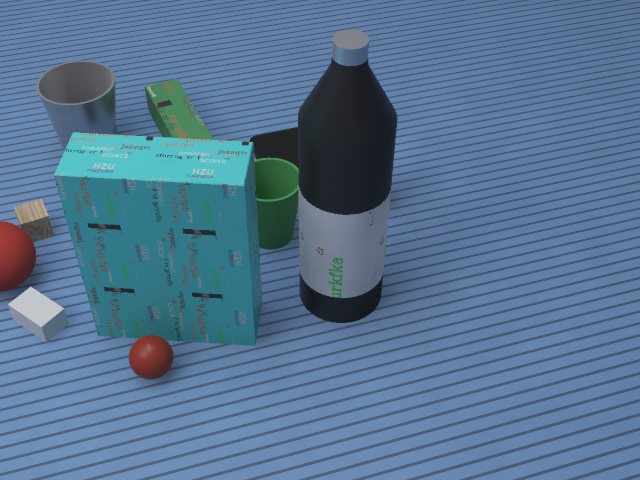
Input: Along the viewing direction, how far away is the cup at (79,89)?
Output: 106.9 centimeters
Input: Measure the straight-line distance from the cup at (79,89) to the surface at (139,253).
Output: 37.5 centimeters
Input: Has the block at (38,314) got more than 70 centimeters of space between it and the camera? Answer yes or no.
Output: Yes
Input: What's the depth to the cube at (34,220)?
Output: 94.8 centimeters
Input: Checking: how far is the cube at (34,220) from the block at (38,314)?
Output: 13.4 centimeters
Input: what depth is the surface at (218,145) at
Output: 75.0 centimeters
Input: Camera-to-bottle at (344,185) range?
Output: 75.5 centimeters
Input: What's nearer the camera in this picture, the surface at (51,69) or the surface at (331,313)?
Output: The surface at (331,313)
